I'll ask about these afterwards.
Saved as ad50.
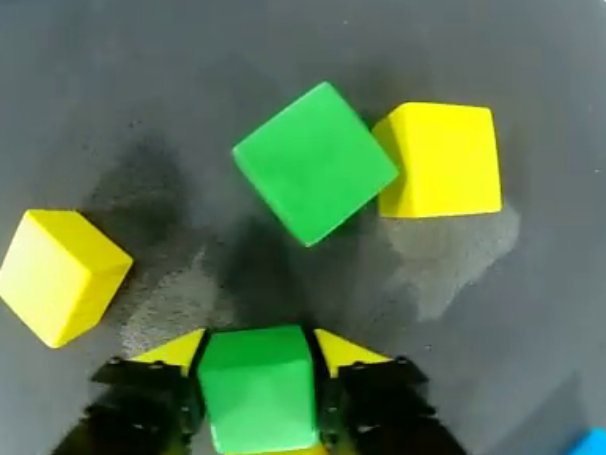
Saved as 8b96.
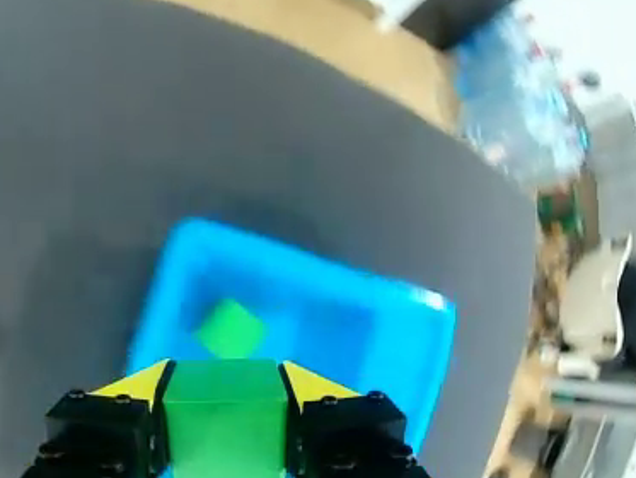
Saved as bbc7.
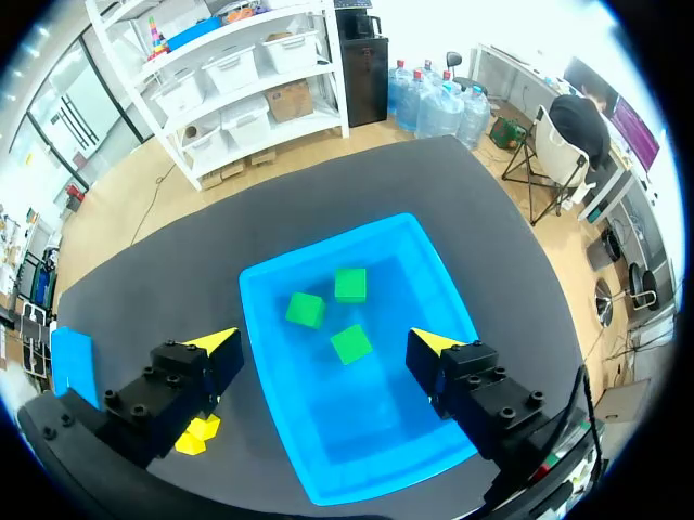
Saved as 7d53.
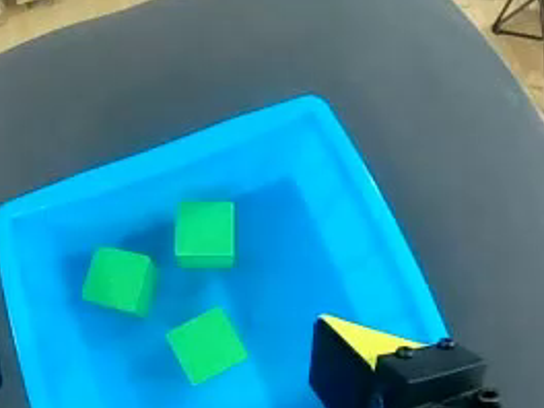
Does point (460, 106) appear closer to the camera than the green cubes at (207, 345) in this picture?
no
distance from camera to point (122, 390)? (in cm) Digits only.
21.2
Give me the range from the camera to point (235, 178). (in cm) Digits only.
23.2
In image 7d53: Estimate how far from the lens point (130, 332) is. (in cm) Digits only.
22.4
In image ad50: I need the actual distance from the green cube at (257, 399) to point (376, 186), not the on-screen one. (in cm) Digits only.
6.0
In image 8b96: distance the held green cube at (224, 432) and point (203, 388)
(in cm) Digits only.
1.5
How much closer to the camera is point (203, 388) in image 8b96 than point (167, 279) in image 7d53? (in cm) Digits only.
14.1
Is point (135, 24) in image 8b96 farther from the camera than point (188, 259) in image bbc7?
no
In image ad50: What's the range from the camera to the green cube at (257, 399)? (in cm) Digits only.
7.7
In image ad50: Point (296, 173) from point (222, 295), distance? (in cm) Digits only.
5.1
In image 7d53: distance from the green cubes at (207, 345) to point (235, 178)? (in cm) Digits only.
8.9
